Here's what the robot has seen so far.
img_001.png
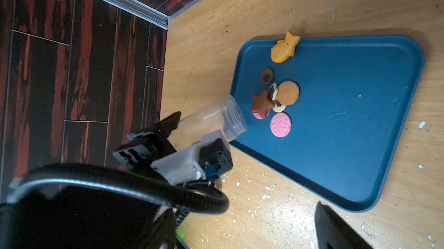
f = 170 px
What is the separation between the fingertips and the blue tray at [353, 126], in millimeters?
217 millimetres

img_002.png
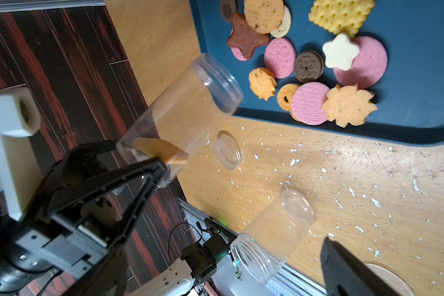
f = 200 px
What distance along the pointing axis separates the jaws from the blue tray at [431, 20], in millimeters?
101 millimetres

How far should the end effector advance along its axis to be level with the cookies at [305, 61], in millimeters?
163 millimetres

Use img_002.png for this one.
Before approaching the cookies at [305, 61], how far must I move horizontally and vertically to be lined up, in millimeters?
right 85 millimetres / up 60 millimetres

